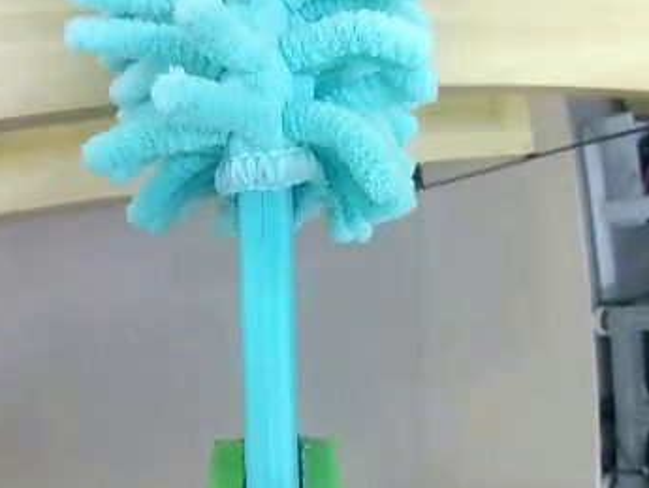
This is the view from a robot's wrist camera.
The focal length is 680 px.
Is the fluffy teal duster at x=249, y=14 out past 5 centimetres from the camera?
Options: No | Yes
Yes
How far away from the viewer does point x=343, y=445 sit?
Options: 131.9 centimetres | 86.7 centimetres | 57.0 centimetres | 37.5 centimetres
57.0 centimetres
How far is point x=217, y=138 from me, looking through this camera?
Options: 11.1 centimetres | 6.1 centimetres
11.1 centimetres
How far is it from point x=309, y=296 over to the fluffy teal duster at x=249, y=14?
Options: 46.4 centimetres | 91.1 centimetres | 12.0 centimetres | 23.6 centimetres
46.4 centimetres
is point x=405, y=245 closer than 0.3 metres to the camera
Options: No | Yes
No
